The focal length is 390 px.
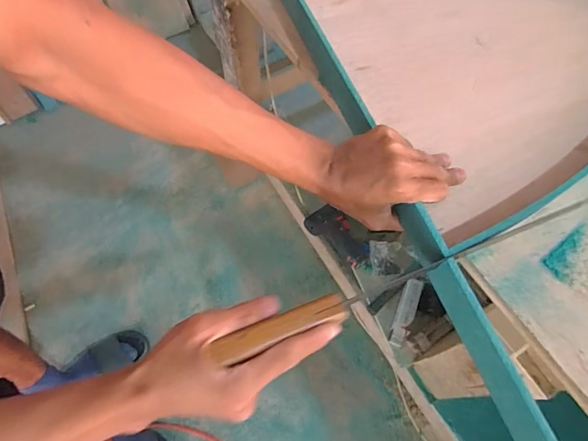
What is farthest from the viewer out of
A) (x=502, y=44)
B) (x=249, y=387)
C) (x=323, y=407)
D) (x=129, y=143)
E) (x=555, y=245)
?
(x=129, y=143)

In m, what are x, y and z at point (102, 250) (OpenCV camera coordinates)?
(-0.621, 0.093, 1.254)

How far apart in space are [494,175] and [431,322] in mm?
615

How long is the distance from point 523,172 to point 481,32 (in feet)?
0.724

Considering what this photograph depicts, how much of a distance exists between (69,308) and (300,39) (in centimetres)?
107.0

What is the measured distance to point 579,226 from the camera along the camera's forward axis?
0.412 meters

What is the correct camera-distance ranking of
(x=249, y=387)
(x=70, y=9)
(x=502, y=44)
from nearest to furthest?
(x=70, y=9) → (x=249, y=387) → (x=502, y=44)

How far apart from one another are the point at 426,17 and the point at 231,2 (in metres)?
0.552

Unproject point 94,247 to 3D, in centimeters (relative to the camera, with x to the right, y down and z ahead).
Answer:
(-64.5, 8.5, 125.7)

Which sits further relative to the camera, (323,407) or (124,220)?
(124,220)

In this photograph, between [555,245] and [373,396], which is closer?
[555,245]

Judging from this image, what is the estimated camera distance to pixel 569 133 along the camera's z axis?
1.446ft

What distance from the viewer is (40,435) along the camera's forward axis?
29.1 cm

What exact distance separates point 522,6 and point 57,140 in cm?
149.2

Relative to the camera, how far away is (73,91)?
0.862 ft

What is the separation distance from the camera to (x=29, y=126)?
1.460 metres

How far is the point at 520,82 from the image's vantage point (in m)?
0.476

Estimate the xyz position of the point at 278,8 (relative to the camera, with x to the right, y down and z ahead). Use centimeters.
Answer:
(-2.3, -30.8, 54.8)

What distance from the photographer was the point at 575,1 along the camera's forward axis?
538 millimetres

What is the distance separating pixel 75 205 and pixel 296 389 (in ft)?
3.013

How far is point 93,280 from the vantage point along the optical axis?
1.214 meters

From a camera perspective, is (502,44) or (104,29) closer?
(104,29)

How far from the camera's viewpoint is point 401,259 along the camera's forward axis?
104.1 centimetres
